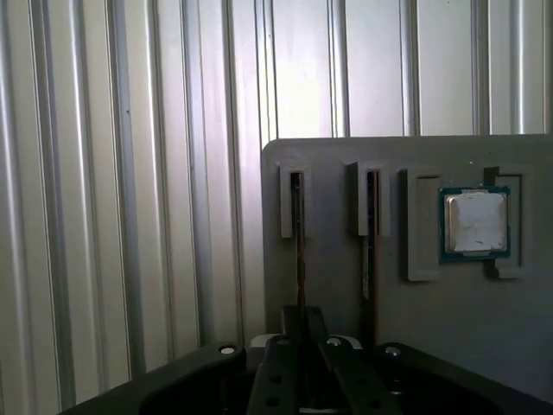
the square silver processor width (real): 32 mm.
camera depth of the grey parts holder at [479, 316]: 183 mm.
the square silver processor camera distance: 169 mm.
